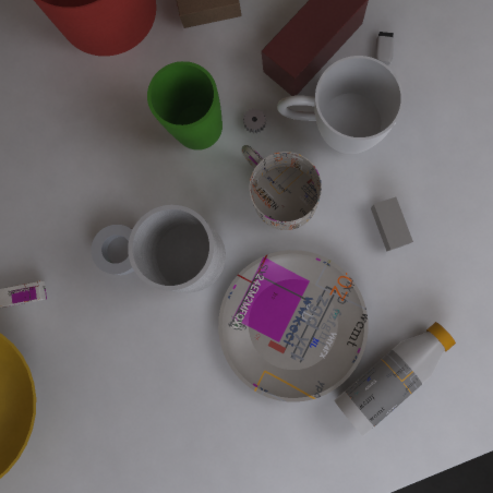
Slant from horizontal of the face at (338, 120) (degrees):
0 degrees
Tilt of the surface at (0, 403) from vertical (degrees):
90 degrees
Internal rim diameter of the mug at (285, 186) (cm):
7cm
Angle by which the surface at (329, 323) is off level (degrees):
0 degrees
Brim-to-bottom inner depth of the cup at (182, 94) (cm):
9cm
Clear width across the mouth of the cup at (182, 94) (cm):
6cm
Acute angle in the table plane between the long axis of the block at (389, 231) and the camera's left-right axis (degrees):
71 degrees
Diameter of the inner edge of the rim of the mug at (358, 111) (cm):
9cm
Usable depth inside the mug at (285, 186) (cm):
6cm
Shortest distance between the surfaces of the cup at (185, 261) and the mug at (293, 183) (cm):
5cm
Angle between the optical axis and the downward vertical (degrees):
8 degrees
